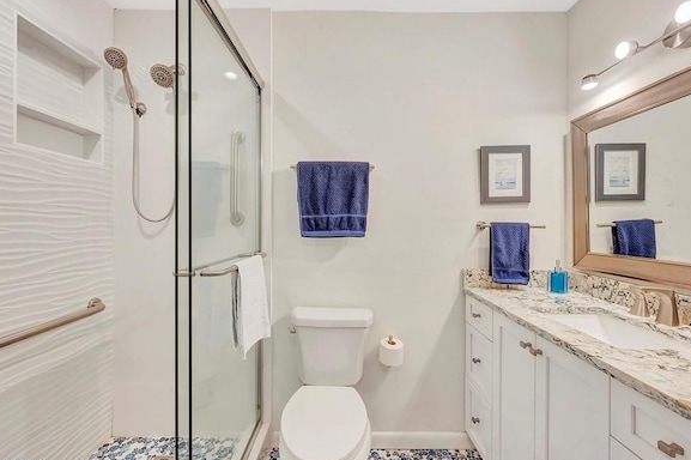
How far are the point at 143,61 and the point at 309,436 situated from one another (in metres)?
2.05

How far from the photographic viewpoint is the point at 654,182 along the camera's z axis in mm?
1227

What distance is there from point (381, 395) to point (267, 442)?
0.66 m

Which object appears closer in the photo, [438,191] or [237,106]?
[237,106]

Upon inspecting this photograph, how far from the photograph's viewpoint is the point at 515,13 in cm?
164

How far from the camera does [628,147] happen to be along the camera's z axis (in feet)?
4.45

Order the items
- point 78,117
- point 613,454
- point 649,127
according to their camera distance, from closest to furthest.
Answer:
point 613,454, point 649,127, point 78,117

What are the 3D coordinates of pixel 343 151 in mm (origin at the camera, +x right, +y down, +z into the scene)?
(-11, -445, 1666)

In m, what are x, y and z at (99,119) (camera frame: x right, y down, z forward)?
(-1.30, -0.59, 1.57)

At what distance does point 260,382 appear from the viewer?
5.40ft

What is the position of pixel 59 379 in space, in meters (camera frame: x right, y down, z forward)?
(-1.33, 0.69, 1.39)

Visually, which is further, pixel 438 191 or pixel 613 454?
pixel 438 191

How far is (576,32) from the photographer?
1.60m

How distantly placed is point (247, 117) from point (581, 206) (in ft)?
5.89

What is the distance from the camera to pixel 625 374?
28.8 inches

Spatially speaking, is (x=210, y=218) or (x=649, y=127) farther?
(x=649, y=127)

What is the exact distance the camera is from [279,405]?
5.50ft

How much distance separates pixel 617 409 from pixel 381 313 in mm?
1029

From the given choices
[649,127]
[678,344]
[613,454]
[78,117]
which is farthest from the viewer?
[78,117]

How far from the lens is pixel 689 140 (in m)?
1.11

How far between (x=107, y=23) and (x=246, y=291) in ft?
5.55

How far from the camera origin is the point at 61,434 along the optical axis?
1398 millimetres

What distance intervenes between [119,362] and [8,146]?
119 cm
